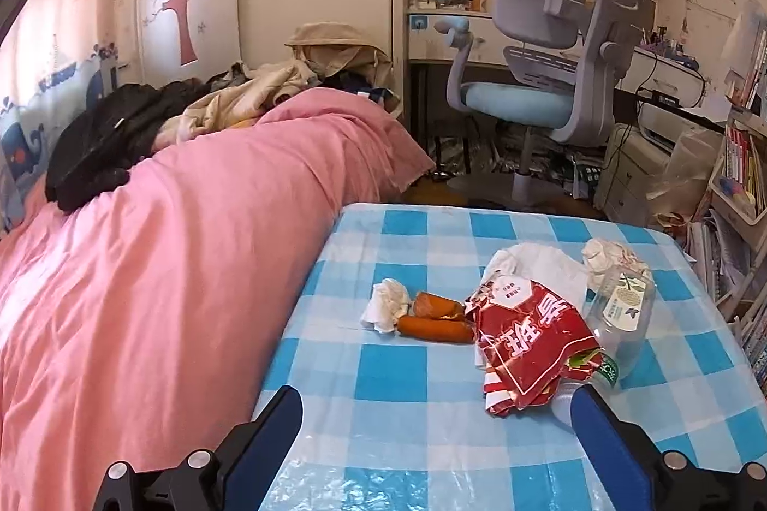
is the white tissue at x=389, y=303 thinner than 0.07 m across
Yes.

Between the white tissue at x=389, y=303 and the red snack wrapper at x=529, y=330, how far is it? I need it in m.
0.124 m.

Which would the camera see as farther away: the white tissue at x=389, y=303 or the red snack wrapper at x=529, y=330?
The white tissue.

